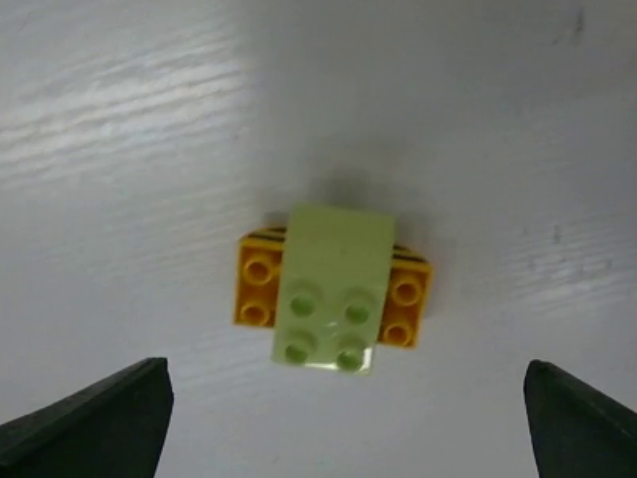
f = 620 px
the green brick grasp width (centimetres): 3.1
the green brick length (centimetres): 4.9
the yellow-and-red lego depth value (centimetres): 20.0
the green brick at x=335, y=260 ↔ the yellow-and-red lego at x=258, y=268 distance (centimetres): 3.1
